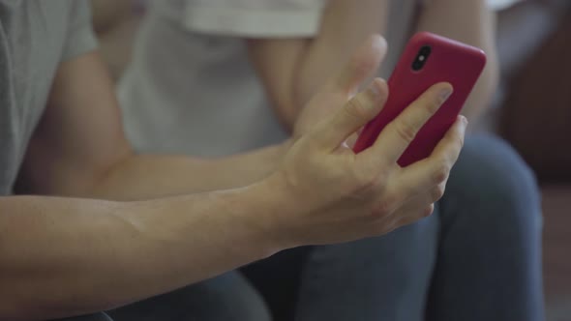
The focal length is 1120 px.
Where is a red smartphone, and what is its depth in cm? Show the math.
Location: (419, 78)
Endpoints: (358, 152), (460, 43)
Apparent span = √((460 − 358)² + (152 − 43)²) = 149 px
Actual span ≈ 11.5 cm
Distance = focal length × actual span / apparent span = 1120 × 11.5 / 149 = 86.4 cm
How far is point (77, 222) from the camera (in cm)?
85.0
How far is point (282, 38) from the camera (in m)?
1.176
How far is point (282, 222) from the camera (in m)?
0.843
